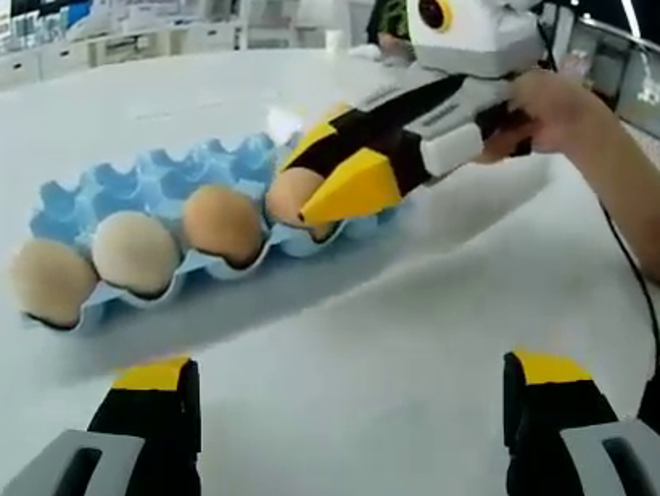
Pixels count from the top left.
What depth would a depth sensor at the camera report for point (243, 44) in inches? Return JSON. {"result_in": 92.4}
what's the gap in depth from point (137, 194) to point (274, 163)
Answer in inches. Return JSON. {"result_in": 1.9}
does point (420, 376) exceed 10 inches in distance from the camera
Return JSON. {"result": false}
